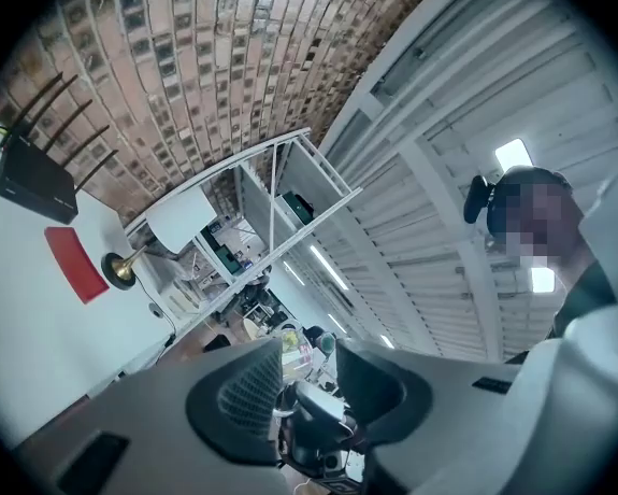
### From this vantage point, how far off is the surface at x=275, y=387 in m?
Looks like 0.09 meters.

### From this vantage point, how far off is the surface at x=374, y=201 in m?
Looks like 2.43 meters.

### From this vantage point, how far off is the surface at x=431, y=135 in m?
Looks like 1.26 meters.

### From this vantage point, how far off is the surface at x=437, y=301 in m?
Looks like 2.51 meters.

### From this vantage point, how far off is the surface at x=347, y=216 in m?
Looks like 2.99 meters.

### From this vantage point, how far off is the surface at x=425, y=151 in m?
Looks like 1.20 meters.

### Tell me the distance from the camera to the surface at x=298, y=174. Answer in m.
1.36 meters, roughly.

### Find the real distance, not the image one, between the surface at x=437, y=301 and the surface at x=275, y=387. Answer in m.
Roughly 3.58 meters.

